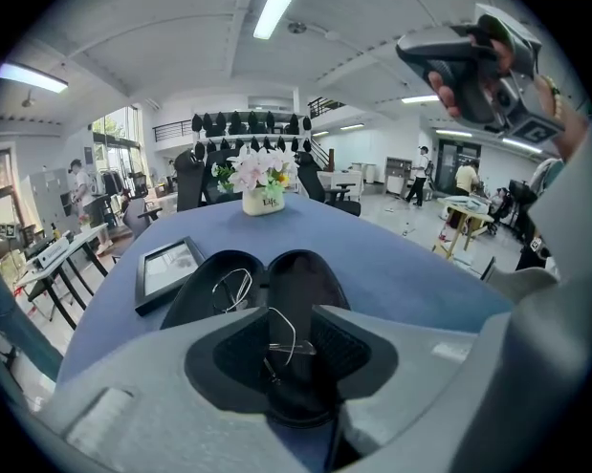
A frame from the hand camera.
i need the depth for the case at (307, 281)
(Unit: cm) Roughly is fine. 17 cm.
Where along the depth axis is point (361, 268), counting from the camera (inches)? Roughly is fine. 8 in.
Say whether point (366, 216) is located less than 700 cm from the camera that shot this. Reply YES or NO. YES.
